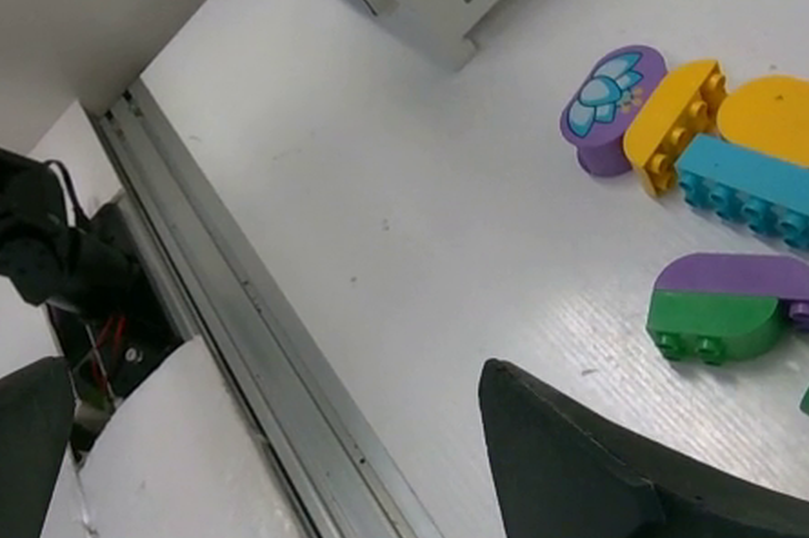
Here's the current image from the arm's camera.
As the wrist camera sees it, which direction, left or right, takes the gripper away from contact with the yellow brick near (673,124)? Left
Sweeping upward from the bottom border of the picture, would the purple cap near (744,275) be reached after the teal block near (759,193)? No
